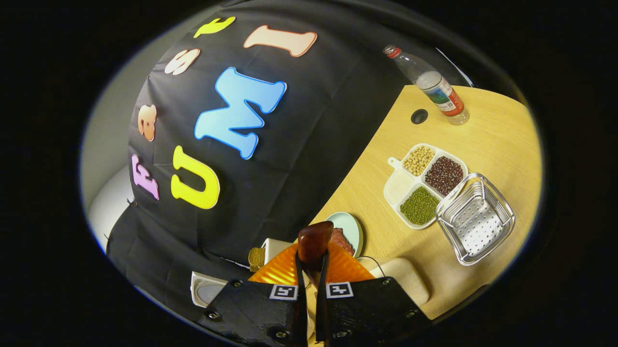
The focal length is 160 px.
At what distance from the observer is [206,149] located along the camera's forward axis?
54.8cm

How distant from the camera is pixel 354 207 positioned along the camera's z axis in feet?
1.41

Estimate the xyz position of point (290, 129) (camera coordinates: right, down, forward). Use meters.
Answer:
(-0.069, -0.194, 0.547)

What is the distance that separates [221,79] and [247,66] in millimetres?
121

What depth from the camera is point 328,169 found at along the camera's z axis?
62.3 cm

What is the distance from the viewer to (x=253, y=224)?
0.72 m

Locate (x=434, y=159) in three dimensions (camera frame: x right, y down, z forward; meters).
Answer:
(0.242, -0.036, 0.226)

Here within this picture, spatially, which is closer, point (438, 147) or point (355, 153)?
point (438, 147)

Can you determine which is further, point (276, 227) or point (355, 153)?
point (276, 227)

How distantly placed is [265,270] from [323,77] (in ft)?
1.99

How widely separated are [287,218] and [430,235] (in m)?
0.63

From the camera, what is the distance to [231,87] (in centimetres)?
45.0

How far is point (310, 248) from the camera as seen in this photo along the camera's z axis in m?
0.10

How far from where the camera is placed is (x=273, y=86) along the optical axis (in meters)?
0.47

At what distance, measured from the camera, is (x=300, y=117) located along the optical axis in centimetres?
52.6

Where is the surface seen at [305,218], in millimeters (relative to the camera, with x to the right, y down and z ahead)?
(-19, 234, 727)

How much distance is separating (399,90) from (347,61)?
0.25m

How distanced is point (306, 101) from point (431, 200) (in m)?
0.51

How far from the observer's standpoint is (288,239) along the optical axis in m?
0.78

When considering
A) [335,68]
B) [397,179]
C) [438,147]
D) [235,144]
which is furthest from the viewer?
[235,144]

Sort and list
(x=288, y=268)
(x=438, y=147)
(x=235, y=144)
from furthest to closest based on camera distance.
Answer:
(x=235, y=144) → (x=438, y=147) → (x=288, y=268)

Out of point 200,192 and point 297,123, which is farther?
point 200,192

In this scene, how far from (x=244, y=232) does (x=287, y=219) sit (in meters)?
0.27
